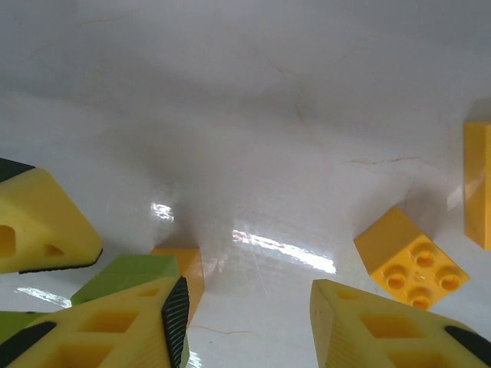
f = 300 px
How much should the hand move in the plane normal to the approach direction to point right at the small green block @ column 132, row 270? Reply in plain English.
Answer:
The gripper should go 2.1 inches left and 1.1 inches down.
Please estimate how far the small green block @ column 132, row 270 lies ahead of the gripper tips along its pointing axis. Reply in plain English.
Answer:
Roughly 1.5 inches ahead of the tips.
